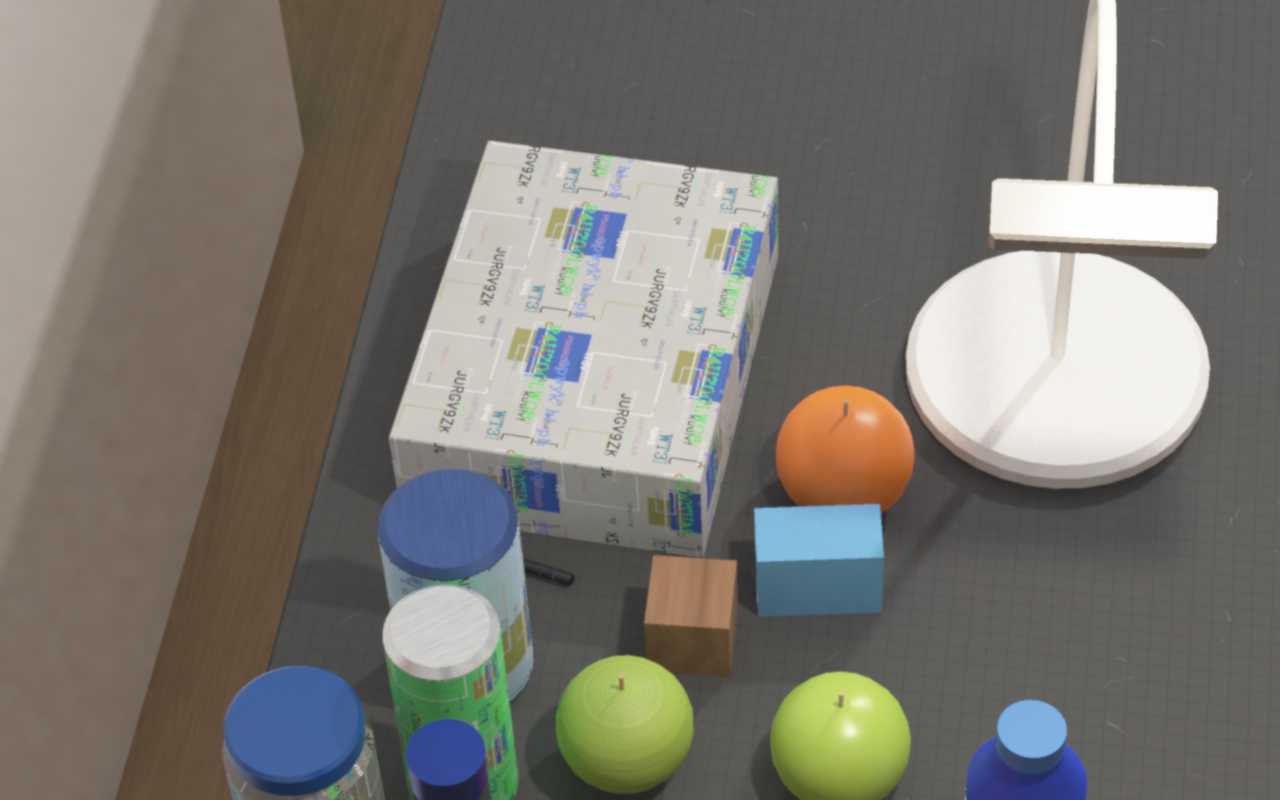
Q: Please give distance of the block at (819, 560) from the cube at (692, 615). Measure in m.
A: 0.07 m
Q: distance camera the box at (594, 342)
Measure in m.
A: 1.66 m
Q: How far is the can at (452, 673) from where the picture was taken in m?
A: 1.45 m
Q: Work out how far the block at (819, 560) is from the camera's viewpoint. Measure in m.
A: 1.59 m
